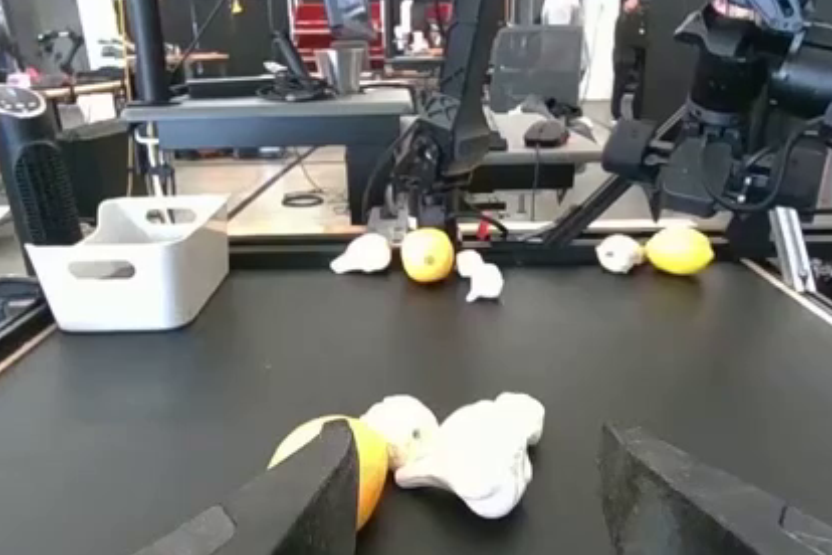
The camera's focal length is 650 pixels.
Which direction, right or left, would the lemon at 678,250 need to go to end up on the other side of the round yellow fruit at 427,246 as seen by the camera?
Answer:
left
If the lemon were shoved sideways into the round yellow fruit at 427,246, which side of the lemon would take the hit, left or right, as the camera sees it?
Answer:
left
The white basket at 131,280 would fall on which page of a book spread, left or right, if the image is printed mirrored?
Answer:
right
